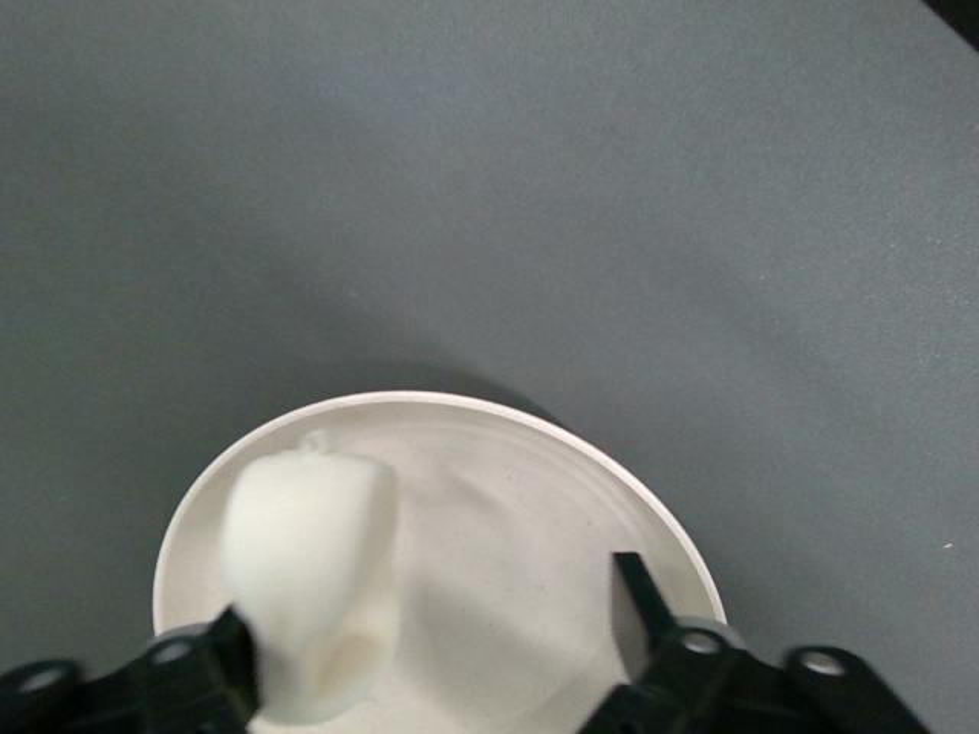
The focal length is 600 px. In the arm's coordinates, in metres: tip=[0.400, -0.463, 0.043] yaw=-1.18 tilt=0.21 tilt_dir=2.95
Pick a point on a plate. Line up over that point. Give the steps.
Plate: pixel (517, 513)
Spot straight below the gripper: (480, 515)
Offset right in the picture ≈ 0.014 m
Offset up in the picture ≈ 0.002 m
Picture right, in the arm's axes = (cos(yaw), sin(yaw)) = (cos(-1.18), sin(-1.18)) = (0.381, -0.925)
Picture up, in the arm's axes = (-sin(yaw), cos(yaw)) = (0.925, 0.381)
Move = offset right × picture right + offset up × picture up = 0.014 × (0.381, -0.925) + 0.002 × (0.925, 0.381) = (0.007, -0.012) m
Goal = tip + move = (0.400, -0.463) + (0.007, -0.012) = (0.407, -0.475) m
Distance to move = √(0.007² + (-0.012)²) = 0.014 m
Lined up already (within 0.02 m)? 0.014 < 0.02, so yes
